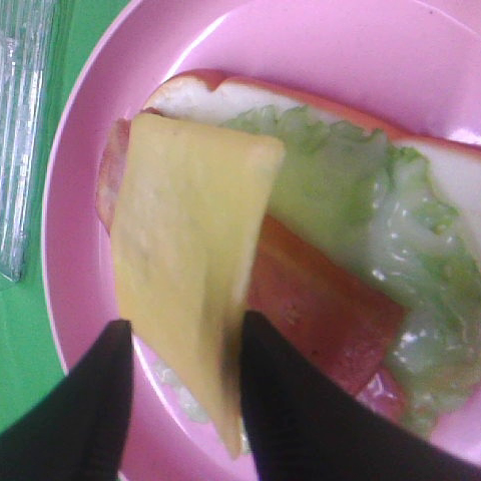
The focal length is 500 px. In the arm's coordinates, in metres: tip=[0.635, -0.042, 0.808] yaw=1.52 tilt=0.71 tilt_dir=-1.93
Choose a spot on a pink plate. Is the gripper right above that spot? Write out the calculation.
Pink plate: at (412, 62)
Spot straight below the gripper: (205, 337)
Gap right in the picture ≈ 0.031 m
Gap up in the picture ≈ 0.072 m
Picture right, in the arm's axes = (cos(yaw), sin(yaw)) = (cos(1.52), sin(1.52)) = (0.051, 0.999)
Picture up, in the arm's axes = (-sin(yaw), cos(yaw)) = (-0.999, 0.051)
Move = gap right · picture right + gap up · picture up = 0.031 · (0.051, 0.999) + 0.072 · (-0.999, 0.051) = (-0.070, 0.035) m
Target = tip + move = (0.635, -0.042) + (-0.070, 0.035) = (0.565, -0.007) m
Distance to move = √((-0.070)² + 0.035²) = 0.078 m
Lined up (within 0.02 m)? 0.078 ≥ 0.02, so no
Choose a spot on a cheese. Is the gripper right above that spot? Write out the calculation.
Cheese: at (198, 180)
Spot straight below the gripper: (205, 337)
Gap right in the picture ≈ -0.005 m
Gap up in the picture ≈ 0.040 m
Picture right, in the arm's axes = (cos(yaw), sin(yaw)) = (cos(1.52), sin(1.52)) = (0.051, 0.999)
Picture up, in the arm's axes = (-sin(yaw), cos(yaw)) = (-0.999, 0.051)
Move = gap right · picture right + gap up · picture up = -0.005 · (0.051, 0.999) + 0.040 · (-0.999, 0.051) = (-0.040, -0.003) m
Target = tip + move = (0.635, -0.042) + (-0.040, -0.003) = (0.595, -0.045) m
Distance to move = √((-0.040)² + (-0.003)²) = 0.040 m
Lined up (within 0.02 m)? 0.040 ≥ 0.02, so no
